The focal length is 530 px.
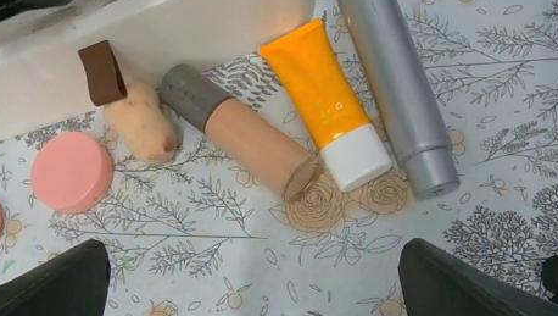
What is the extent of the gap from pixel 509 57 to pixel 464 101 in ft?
0.126

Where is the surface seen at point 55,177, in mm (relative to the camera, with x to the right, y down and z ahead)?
(-150, 13, 346)

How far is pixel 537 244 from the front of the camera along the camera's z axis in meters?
0.282

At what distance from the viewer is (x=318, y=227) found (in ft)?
1.022

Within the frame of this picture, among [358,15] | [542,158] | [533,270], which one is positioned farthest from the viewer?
[358,15]

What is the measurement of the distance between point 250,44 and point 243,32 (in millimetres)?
14

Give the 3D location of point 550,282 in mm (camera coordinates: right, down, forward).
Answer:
(127, 59, 249)

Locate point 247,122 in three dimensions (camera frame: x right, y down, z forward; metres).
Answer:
(-0.019, -0.021, 0.316)

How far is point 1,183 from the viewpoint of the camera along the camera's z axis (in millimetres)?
375

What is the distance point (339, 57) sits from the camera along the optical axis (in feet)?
1.150

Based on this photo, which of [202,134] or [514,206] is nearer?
[514,206]

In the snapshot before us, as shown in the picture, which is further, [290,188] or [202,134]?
[202,134]

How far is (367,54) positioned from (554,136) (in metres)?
0.115

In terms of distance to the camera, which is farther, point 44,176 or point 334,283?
point 44,176

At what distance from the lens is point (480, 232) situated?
29.1 cm

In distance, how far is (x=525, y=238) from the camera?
285 mm

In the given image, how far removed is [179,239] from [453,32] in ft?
0.708

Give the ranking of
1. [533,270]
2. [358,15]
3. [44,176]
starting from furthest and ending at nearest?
[44,176]
[358,15]
[533,270]

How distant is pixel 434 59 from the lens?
335mm

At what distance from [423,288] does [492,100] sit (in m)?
0.219

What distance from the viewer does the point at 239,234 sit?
32.1cm

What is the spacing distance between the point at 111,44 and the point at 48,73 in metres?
0.048

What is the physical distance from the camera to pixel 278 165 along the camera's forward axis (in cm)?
30.2
